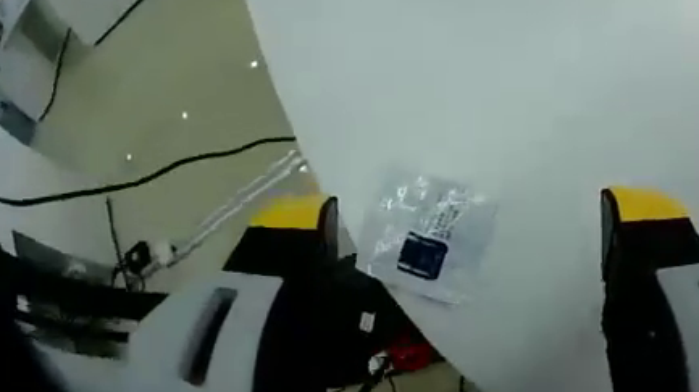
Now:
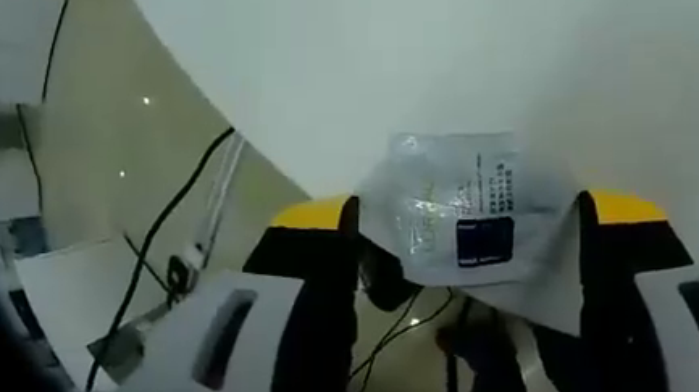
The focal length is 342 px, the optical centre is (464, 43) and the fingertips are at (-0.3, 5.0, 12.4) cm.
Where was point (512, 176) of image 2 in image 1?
[458, 215]
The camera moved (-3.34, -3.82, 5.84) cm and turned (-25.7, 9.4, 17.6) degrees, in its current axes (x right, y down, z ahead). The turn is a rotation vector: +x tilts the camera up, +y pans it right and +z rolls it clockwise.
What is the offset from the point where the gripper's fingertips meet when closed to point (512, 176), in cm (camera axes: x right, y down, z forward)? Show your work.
Match in image 1: (458, 215)
Lens distortion: too large to triangulate
Depth: about 12.2 cm
Right of the camera: about 1.8 cm
Down from the camera: about 5.1 cm
Offset = (right, down, depth) - fingertips = (1.8, 5.1, 12.2) - (-0.3, 5.0, 12.4) = (2.1, 0.1, -0.2) cm
Between the fingers? maybe
